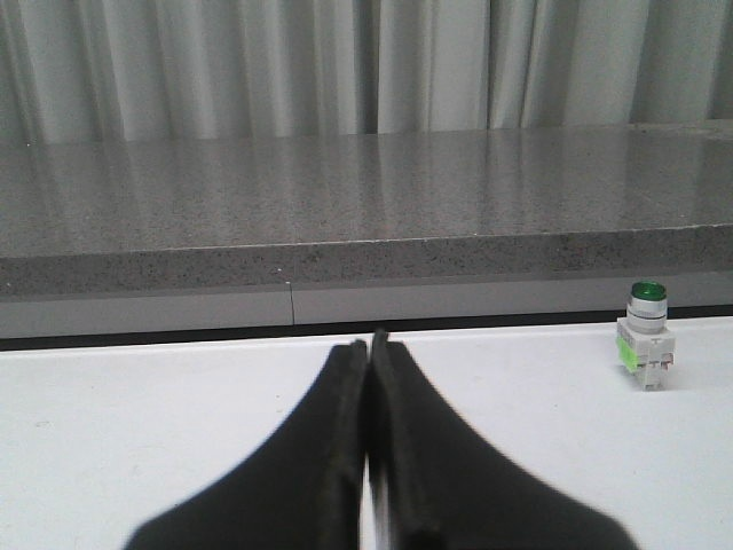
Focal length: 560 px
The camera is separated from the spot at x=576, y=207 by 22.8 in.
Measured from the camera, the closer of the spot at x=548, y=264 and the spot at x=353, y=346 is the spot at x=353, y=346.
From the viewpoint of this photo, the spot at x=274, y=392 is 18.1 in away.
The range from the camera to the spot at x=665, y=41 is 44.5 in.
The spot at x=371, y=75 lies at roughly 43.2 in from the camera.
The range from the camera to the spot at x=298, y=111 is 43.8 in.
